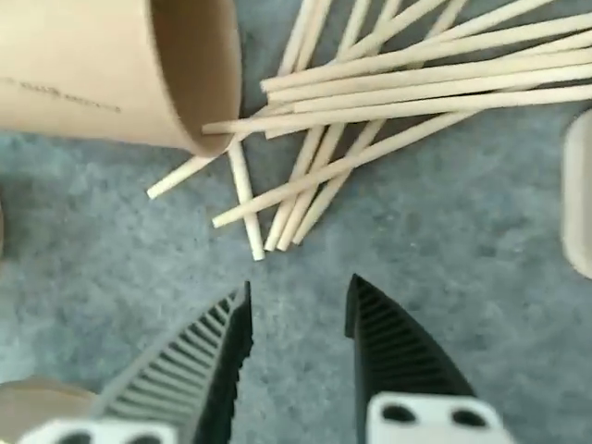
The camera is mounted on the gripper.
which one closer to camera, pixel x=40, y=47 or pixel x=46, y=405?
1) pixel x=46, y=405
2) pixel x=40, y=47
2
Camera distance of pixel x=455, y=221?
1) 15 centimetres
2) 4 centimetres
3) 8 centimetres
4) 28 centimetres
1
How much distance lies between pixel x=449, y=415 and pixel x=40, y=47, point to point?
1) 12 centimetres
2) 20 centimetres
1
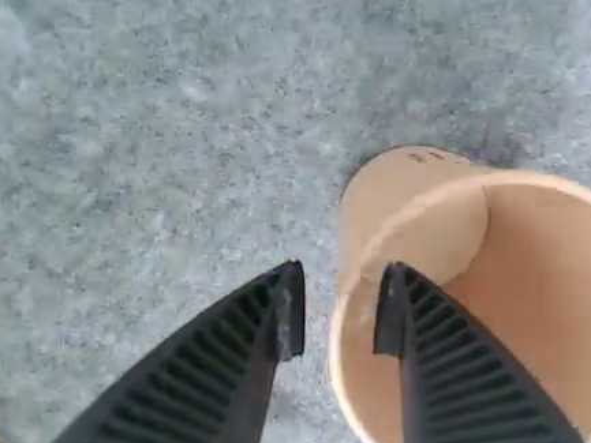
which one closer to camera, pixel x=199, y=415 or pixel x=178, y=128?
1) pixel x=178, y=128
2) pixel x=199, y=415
2
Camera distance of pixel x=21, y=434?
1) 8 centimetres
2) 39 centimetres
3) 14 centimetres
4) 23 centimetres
4
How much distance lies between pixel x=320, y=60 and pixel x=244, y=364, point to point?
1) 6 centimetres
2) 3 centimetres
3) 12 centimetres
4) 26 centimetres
3
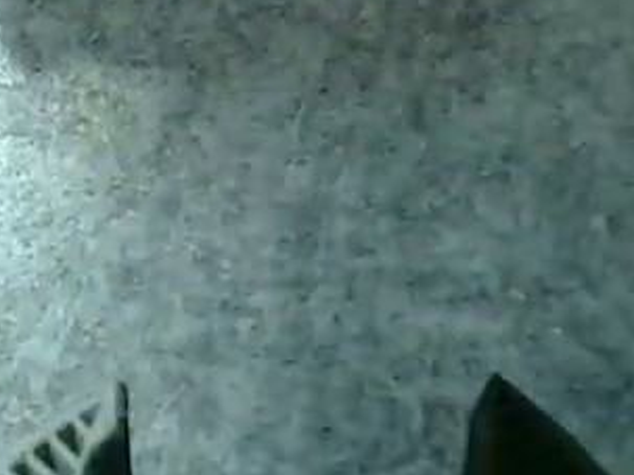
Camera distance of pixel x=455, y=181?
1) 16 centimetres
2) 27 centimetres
1
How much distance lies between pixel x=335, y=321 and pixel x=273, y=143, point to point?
3 centimetres
